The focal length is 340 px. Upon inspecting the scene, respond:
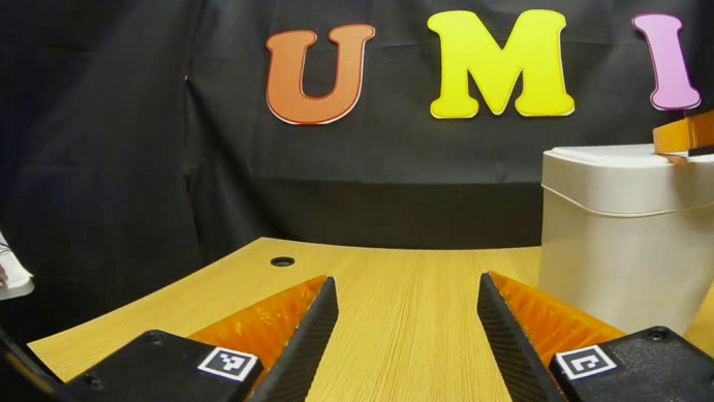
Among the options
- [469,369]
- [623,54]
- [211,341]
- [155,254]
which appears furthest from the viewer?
[155,254]

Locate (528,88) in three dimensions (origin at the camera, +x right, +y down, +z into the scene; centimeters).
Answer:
(36.7, -26.8, 60.3)

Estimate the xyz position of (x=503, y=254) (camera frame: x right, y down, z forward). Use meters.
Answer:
(0.290, 0.134, 0.620)

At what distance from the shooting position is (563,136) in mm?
592

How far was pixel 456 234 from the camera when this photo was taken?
2.324ft

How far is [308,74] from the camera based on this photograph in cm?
74.5

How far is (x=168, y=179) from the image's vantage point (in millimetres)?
776

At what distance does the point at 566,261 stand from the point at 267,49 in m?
0.83

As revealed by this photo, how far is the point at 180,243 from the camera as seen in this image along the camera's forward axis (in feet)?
2.68

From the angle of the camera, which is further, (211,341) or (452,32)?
(452,32)

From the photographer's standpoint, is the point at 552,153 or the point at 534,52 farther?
the point at 534,52

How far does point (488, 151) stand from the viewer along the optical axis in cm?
65.3

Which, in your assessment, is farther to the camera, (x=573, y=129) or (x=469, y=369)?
(x=573, y=129)

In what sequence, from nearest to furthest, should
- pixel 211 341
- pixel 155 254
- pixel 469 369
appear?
pixel 211 341 < pixel 469 369 < pixel 155 254

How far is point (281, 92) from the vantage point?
2.500 ft

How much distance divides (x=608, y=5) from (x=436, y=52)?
475mm

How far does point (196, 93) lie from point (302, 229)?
0.50 metres

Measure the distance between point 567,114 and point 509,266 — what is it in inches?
15.26

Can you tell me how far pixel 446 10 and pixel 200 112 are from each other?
2.303 feet

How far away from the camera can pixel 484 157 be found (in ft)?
2.16

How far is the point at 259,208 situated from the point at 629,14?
3.603 ft

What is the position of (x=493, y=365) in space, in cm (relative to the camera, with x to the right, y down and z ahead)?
(13.7, 21.6, 30.5)

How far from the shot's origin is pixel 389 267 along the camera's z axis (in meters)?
0.62
